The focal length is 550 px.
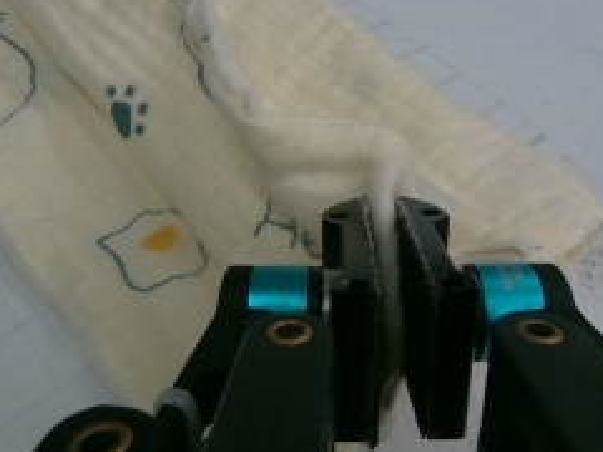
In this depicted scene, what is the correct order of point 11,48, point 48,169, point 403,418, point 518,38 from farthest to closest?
1. point 518,38
2. point 11,48
3. point 48,169
4. point 403,418

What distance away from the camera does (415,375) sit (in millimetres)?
83

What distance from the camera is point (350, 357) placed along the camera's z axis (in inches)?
3.08

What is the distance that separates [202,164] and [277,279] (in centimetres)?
6.8

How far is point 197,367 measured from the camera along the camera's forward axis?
2.82 inches

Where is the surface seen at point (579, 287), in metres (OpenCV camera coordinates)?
(0.078, 0.017, 0.149)

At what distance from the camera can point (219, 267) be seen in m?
0.131

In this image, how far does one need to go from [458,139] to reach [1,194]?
0.135m

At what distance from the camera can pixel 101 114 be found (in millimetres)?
169

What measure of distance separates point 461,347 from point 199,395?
3.6 centimetres

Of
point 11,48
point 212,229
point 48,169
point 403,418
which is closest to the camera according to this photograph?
point 403,418

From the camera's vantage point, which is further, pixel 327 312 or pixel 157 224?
pixel 157 224

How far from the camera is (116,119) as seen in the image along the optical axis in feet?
0.528

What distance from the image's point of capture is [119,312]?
121mm

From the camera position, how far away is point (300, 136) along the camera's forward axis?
0.132 meters

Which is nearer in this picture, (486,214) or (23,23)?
(486,214)

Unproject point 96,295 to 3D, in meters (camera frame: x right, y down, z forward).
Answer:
(-0.047, 0.016, 0.128)

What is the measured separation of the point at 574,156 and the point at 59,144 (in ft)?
0.542

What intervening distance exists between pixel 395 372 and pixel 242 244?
0.056 meters

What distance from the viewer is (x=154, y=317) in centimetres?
11.9

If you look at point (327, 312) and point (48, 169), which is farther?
point (48, 169)

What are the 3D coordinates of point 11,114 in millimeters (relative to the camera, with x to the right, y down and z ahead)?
(-89, -34, 170)

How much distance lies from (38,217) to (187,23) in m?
0.071
